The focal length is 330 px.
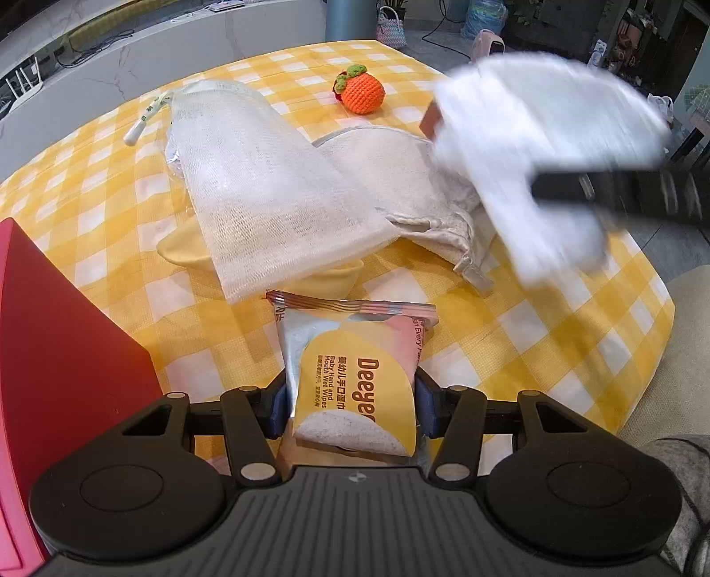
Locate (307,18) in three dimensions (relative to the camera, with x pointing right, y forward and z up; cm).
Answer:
(-23.5, 115.1, 132.7)

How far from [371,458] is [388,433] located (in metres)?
0.011

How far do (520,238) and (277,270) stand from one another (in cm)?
10.8

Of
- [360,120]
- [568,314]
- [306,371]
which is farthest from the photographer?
[360,120]

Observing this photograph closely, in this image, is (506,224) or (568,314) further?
(568,314)

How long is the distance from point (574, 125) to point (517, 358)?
12.9cm

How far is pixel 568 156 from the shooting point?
0.115m

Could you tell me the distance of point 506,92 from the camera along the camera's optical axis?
12.8 centimetres

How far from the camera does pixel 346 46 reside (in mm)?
373

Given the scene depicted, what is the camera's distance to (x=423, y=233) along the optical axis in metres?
0.182

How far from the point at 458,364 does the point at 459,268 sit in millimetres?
54

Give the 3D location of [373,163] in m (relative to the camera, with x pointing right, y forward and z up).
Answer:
(0.013, 0.230, 0.098)

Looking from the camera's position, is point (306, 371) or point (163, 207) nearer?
point (306, 371)

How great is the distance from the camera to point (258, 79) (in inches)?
12.01

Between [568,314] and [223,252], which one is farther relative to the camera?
[568,314]

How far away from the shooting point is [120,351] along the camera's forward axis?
0.121 m

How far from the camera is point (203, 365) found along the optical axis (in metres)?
0.153

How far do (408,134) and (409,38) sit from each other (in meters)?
1.949

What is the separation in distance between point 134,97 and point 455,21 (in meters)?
2.133

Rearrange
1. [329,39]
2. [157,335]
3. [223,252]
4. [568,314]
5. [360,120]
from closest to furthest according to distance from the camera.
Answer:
[223,252] < [157,335] < [568,314] < [360,120] < [329,39]

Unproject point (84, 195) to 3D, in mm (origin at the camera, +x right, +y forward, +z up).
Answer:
(-237, 206, 88)

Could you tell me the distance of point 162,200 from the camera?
0.670 feet

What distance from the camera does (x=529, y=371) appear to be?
17.0 centimetres
